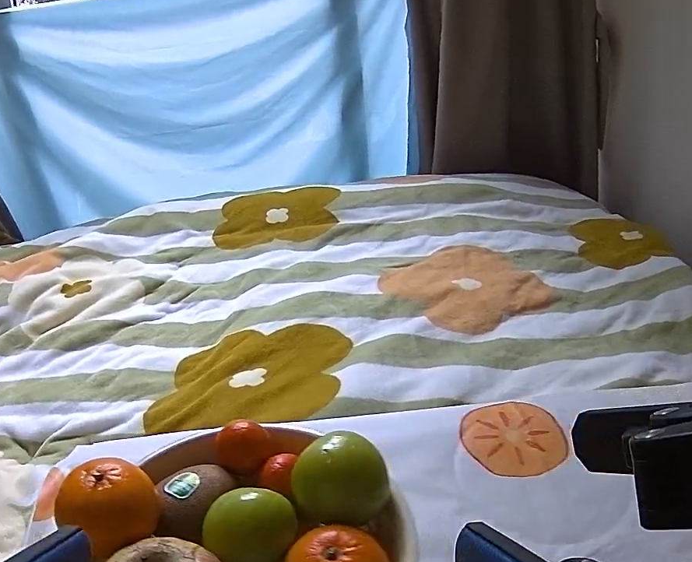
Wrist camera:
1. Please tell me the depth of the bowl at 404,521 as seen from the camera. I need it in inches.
11.6 inches
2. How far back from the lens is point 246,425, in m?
0.353 meters
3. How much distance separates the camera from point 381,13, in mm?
1478 millimeters
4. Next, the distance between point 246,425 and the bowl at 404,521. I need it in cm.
11.8 centimeters
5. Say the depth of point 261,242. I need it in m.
1.132 meters
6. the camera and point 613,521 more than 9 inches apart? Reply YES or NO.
YES
